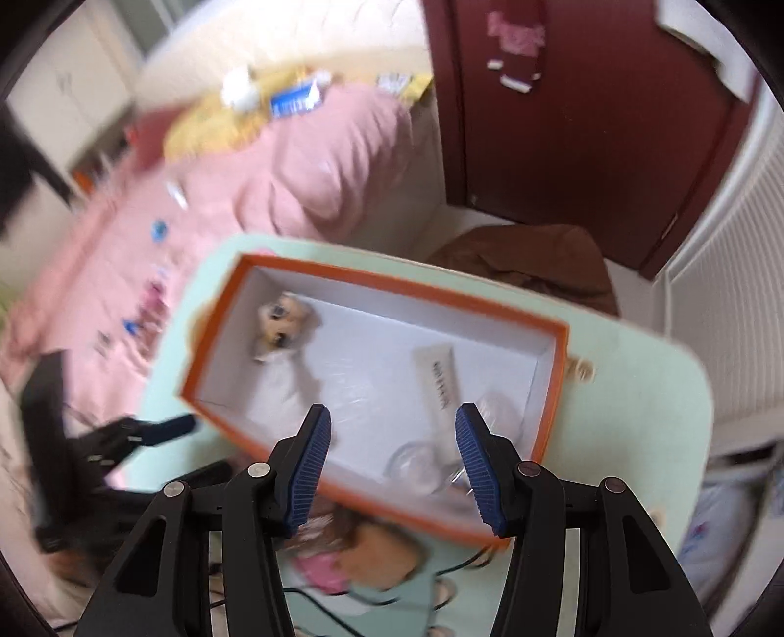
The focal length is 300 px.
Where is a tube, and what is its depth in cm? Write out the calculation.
Location: (441, 387)
Edge pixels: (431, 346), (449, 467)
Apparent size = √((449 - 431)² + (467 - 346)²) = 122 px
Real size ≈ 7.4 cm
Distance from the camera = focal length · real size / apparent size = 300 · 7.4 / 122 = 18.2 cm
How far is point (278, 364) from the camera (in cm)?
20.9
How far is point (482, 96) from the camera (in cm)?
47.6
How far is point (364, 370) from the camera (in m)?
0.192
